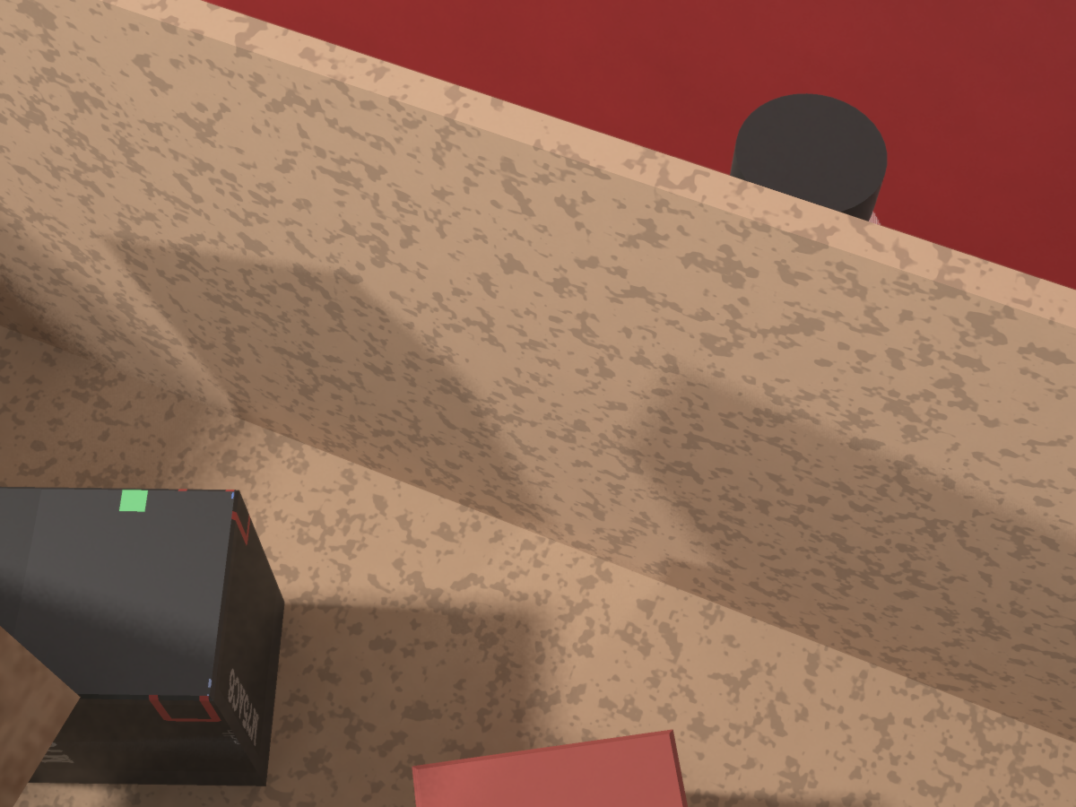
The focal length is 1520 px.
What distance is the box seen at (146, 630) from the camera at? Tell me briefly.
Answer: Close to 32.5 cm.
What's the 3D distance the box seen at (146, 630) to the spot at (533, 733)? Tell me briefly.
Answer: ~10.8 cm
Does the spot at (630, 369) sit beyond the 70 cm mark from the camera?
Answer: no
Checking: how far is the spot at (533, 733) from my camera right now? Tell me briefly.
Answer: Maybe 38.6 cm.
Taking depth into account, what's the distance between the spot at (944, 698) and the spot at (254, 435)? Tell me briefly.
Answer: About 19.9 cm apart.
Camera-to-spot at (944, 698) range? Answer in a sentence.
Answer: The camera is 39.0 cm from the spot at (944, 698).
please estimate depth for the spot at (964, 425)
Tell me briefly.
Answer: Close to 28.4 cm.
